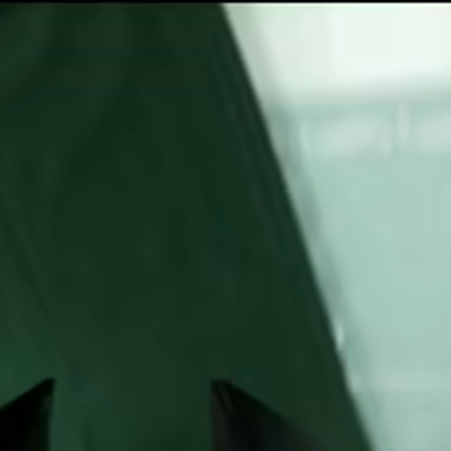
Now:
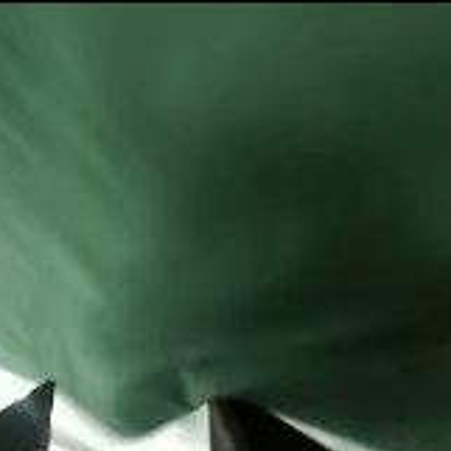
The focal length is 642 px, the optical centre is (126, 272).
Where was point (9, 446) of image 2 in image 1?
on the gripper
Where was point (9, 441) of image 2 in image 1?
on the gripper
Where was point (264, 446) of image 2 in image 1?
on the gripper
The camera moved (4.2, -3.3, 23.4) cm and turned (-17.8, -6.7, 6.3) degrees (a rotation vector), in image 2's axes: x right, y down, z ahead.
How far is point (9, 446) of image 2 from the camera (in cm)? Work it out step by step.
In image 1: it moves with the camera, so can't triangulate
Depth ≈ 14.4 cm
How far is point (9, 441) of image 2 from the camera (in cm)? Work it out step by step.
In image 1: it moves with the camera, so can't triangulate
Depth ≈ 14.7 cm
